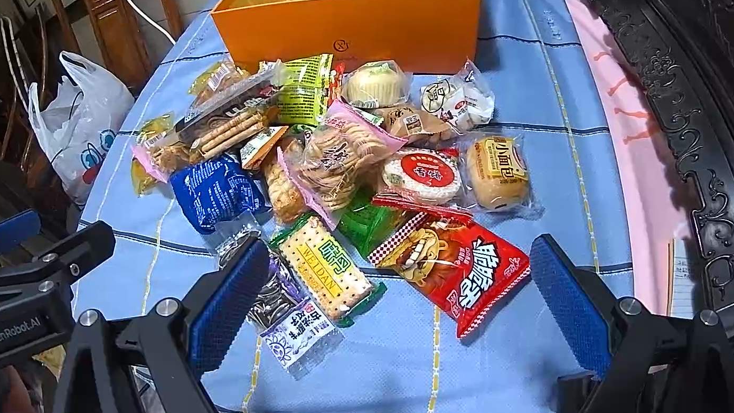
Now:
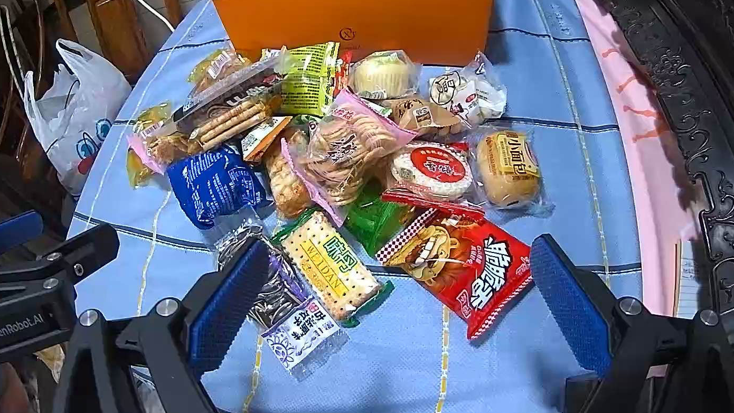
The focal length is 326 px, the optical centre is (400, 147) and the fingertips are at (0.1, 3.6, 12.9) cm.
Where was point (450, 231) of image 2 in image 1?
[439, 234]
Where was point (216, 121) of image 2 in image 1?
[216, 131]
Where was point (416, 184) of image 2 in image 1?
[406, 188]
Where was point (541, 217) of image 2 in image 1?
[531, 219]
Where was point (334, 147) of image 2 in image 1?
[327, 155]
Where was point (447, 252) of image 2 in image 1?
[436, 253]
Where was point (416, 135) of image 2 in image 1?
[406, 142]
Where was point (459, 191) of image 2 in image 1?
[447, 195]
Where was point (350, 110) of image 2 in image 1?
[343, 119]
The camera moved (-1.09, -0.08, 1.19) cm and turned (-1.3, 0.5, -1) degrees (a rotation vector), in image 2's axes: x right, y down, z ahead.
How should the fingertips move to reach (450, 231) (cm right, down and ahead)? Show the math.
Same point in image 1: (439, 234)
Lens distortion: small
Corrected for the turn = (439, 234) rotated by (1.3, -0.5, 1) degrees = (434, 227)
Disparity in x = 434 - 450 = -16 px
Pixels from centre = 434 - 400 = 34 px
Depth = (focal length * move right - pixels from centre * move ahead) / disparity = (326 * (-1.09) - 34 * 1.19) / (-16) = (-355.34 - 40.46) / (-16) = -395.8 / (-16) = 24.7 cm
Right of the camera: about 4.0 cm
Down from the camera: about 6.6 cm
Offset = (right, down, depth) - fingertips = (4.0, 6.6, 24.7) - (0.1, 3.6, 12.9) = (3.9, 3.0, 11.8) cm
Would the fingertips close on that exact spot? no
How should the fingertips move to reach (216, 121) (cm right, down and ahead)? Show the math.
Same point in image 1: (216, 131)
Lens distortion: too large to triangulate
Depth: about 27.8 cm
Right of the camera: about -17.7 cm
Down from the camera: about -2.5 cm
Offset = (right, down, depth) - fingertips = (-17.7, -2.5, 27.8) - (0.1, 3.6, 12.9) = (-17.8, -6.1, 14.9) cm
Would the fingertips close on that exact spot? no
